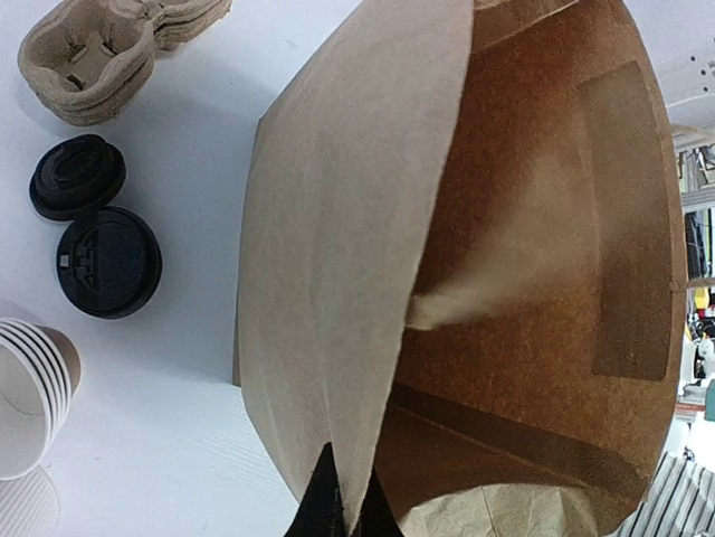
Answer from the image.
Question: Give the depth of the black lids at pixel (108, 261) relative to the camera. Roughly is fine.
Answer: Roughly 0.26 m.

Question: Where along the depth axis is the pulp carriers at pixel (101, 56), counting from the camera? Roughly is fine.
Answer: Roughly 0.25 m.

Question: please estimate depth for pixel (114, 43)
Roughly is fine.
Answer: Roughly 0.25 m.

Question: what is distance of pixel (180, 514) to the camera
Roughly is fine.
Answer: Roughly 0.29 m.

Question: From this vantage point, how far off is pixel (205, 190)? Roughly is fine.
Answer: Roughly 0.33 m.

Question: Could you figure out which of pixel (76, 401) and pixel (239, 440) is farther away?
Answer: Pixel (239, 440).

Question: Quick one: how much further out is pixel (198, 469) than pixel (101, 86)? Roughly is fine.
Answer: Roughly 0.08 m.

